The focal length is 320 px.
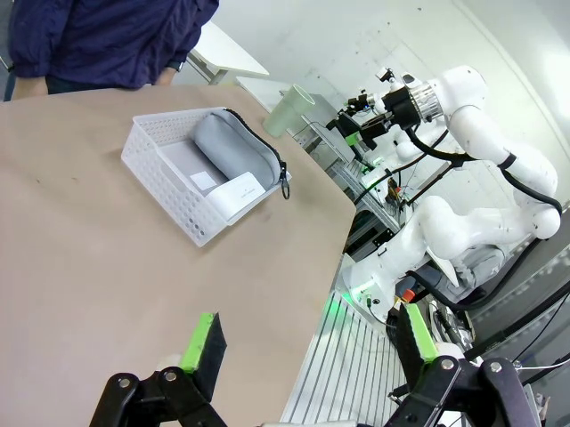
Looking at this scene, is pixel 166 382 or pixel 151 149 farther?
pixel 151 149

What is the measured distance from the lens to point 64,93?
0.44 m

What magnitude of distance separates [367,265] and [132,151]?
738mm

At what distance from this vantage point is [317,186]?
96.3 cm

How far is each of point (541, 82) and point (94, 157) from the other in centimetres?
337.3

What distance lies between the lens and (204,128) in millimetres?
609

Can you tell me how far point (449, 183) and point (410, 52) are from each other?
125.9 centimetres

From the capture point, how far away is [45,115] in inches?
15.10

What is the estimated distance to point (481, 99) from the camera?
588 mm

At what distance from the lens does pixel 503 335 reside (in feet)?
1.56

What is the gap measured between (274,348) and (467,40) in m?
3.07

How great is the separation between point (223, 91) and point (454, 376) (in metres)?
1.00

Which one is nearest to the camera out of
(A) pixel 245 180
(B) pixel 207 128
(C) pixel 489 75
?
(A) pixel 245 180

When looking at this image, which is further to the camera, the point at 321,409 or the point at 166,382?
the point at 321,409

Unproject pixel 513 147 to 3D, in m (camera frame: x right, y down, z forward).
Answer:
(0.497, -0.155, 0.567)

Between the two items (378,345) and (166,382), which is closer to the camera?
(166,382)

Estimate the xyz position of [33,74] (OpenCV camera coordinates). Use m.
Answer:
(-0.453, -0.260, 0.411)

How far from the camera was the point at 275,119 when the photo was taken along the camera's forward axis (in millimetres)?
943

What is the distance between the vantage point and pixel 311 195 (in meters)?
0.89

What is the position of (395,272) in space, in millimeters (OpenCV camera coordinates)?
(327, 160, 905)

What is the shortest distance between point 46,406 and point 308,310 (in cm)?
44.0

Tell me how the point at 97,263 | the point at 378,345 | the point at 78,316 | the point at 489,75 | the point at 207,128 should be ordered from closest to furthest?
the point at 78,316
the point at 97,263
the point at 207,128
the point at 378,345
the point at 489,75

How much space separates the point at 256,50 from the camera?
282.8 cm
